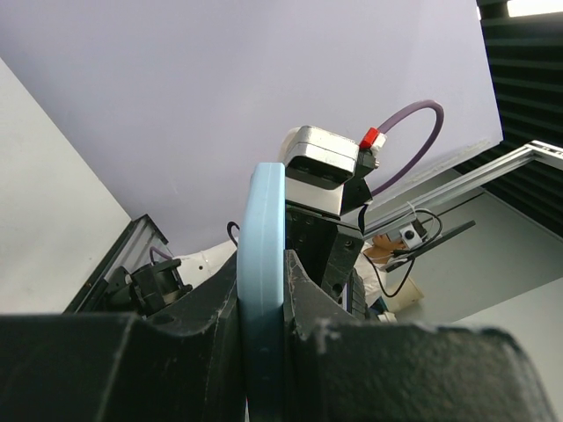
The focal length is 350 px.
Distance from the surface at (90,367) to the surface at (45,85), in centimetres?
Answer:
86.4
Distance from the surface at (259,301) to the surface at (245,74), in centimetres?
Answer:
74.0
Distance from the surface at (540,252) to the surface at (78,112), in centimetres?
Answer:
326.6
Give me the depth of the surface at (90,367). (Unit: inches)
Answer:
1.2
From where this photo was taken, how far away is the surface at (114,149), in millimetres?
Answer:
777
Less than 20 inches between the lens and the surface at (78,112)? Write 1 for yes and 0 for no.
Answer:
0
